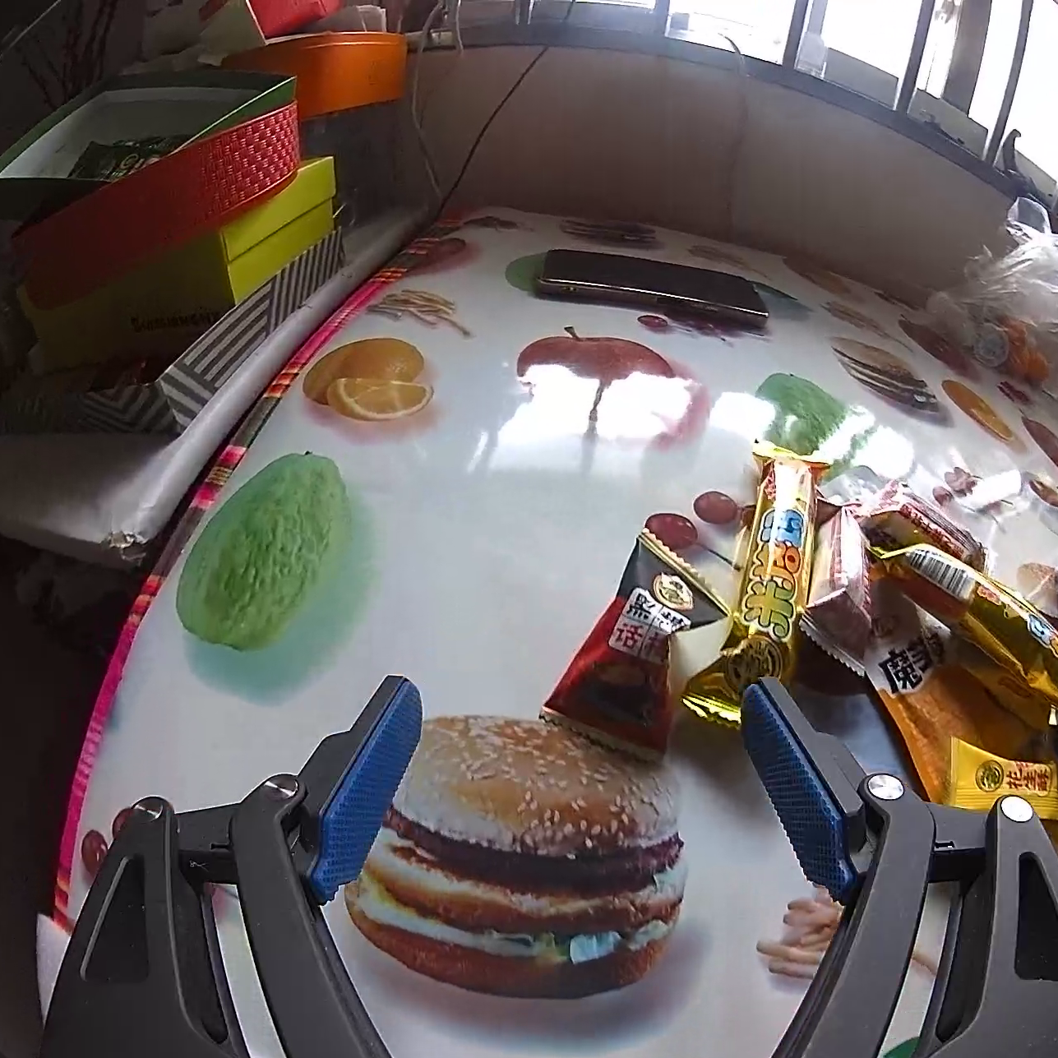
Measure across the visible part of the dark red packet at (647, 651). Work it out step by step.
Physical size ≈ 6.1 cm
Edge pixels: (598, 741), (693, 569)
Size in the image = √((693 − 598)² + (741 − 569)²) = 196 px
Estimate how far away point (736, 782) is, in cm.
13.6
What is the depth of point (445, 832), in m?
0.120
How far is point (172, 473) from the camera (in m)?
0.192
